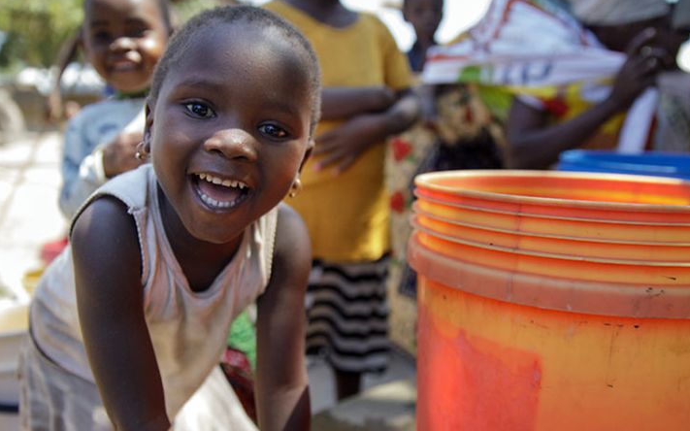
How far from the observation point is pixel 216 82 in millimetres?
1024

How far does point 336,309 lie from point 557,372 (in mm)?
1530

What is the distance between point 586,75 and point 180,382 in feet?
5.85

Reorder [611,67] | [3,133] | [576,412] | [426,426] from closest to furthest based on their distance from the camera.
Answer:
[576,412]
[426,426]
[611,67]
[3,133]

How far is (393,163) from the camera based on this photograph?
3528 mm

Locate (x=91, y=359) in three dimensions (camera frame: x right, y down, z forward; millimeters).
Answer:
(-439, 251, 1118)

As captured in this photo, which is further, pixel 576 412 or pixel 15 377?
pixel 15 377

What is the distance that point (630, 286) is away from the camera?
0.93 m

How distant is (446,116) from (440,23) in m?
1.45

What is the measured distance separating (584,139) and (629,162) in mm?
484

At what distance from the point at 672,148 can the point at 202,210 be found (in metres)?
1.92

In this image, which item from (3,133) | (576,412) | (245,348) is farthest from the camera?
(3,133)

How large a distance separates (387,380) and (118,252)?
2.37m

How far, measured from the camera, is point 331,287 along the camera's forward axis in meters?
2.44

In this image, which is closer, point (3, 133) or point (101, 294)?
point (101, 294)

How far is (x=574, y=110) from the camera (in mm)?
2405

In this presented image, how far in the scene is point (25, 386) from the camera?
1.50m

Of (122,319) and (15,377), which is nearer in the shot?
(122,319)

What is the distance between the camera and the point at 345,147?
2.22m

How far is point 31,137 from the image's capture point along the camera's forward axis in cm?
1989

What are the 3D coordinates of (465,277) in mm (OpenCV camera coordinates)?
(199, 102, 1056)

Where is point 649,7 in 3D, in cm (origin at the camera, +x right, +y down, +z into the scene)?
(113, -77, 240)

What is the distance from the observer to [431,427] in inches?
48.0
